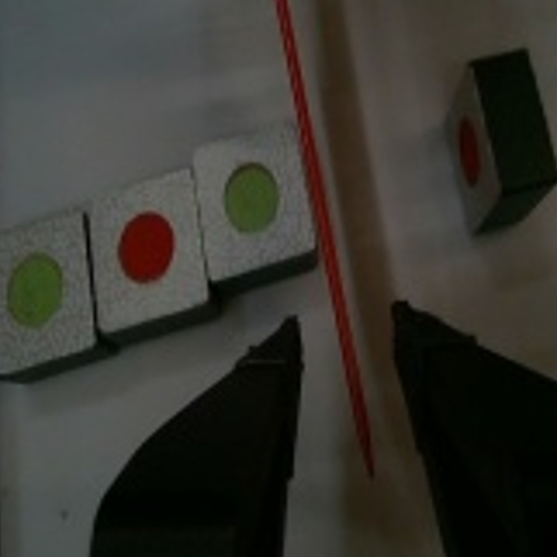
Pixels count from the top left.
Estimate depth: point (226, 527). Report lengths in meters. It's about 0.074 meters away.
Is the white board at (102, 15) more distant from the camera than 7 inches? Yes
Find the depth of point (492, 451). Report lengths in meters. About 0.082 meters from the camera.
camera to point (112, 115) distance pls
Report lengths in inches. About 8.5 inches.
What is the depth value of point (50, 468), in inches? 7.8 inches from the camera.
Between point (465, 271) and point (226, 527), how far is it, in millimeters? 143 millimeters or so.
